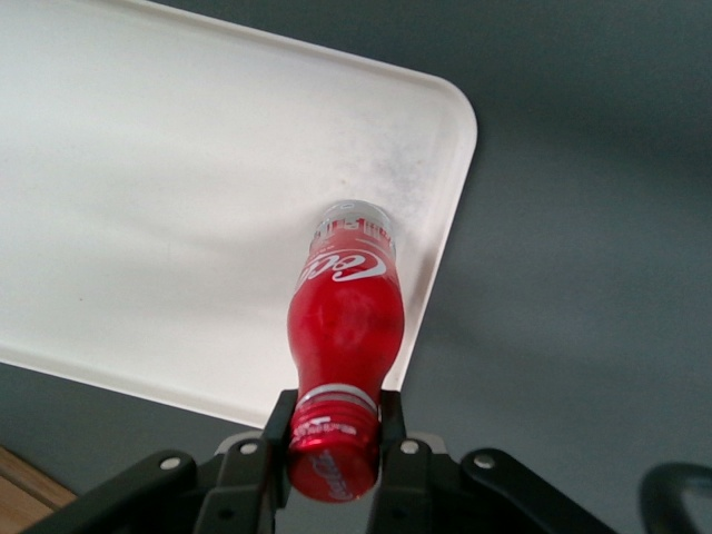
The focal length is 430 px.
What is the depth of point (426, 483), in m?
0.09
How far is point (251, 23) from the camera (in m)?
0.26
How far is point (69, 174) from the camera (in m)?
0.29
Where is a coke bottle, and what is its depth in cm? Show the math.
Pixel: (343, 323)
Endpoints: (290, 352), (398, 352)
Size in the image = 398 - 290 = 108 px
Physical size: about 3.9 cm
Depth = focal length * physical size / size in the image = 430 * 3.9 / 108 = 15.5 cm
